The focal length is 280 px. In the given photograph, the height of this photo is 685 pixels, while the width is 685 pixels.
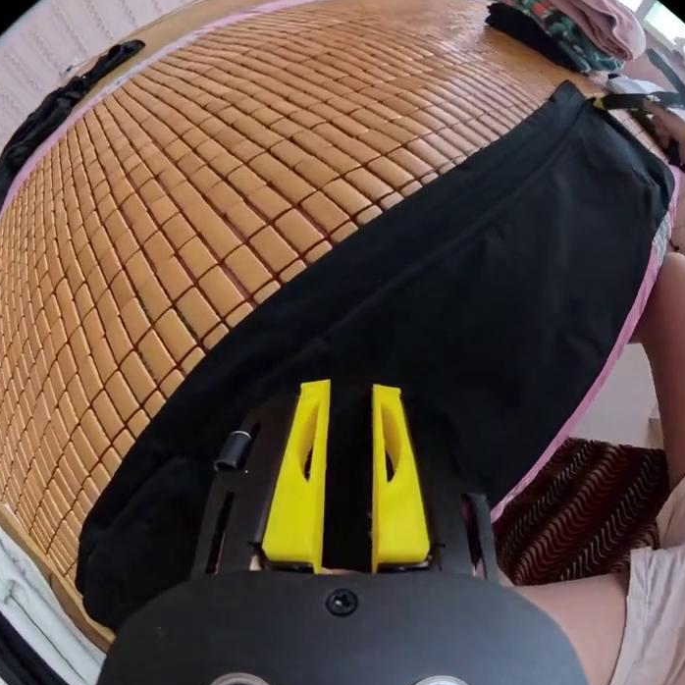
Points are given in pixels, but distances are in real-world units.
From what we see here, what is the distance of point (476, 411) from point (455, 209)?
0.171m

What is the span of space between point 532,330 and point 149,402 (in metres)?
0.320

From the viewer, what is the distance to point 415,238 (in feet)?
0.693

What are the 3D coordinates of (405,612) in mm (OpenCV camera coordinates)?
(12, 51, 35)

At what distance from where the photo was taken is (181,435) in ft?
0.580

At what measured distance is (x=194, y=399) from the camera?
179 millimetres

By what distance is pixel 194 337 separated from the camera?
208 millimetres

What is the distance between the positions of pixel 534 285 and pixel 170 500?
1.123ft

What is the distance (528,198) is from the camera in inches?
8.77

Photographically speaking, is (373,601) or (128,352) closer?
(373,601)

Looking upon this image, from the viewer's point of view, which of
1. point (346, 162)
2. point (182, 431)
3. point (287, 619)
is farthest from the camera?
point (346, 162)

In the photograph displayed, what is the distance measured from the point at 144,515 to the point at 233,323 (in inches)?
6.88

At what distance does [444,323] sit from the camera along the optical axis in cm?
19.4

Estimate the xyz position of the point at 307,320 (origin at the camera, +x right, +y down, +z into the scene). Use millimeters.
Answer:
(-24, -16, 193)

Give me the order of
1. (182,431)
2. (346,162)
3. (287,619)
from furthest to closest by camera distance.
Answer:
(346,162), (182,431), (287,619)

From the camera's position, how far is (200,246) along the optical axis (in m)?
0.228

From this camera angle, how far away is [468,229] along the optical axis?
0.702ft

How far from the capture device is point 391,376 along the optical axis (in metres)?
0.184

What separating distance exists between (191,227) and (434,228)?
218mm

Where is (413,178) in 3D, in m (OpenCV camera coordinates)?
(0.065, -0.158, 0.237)

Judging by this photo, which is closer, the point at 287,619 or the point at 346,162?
the point at 287,619

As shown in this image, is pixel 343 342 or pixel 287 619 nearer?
pixel 287 619

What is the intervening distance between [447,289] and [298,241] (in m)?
0.124
